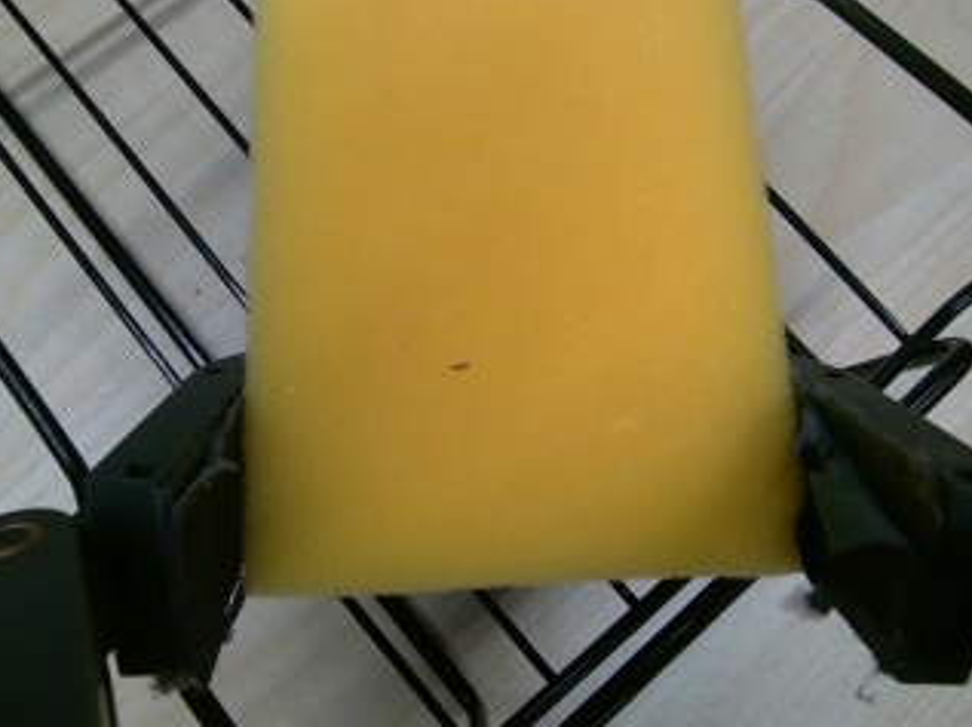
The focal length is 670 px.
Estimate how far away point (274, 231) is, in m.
0.082
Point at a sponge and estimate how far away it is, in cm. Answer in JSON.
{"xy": [519, 397], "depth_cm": 7.8}
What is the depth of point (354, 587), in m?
0.077
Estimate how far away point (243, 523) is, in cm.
8.0
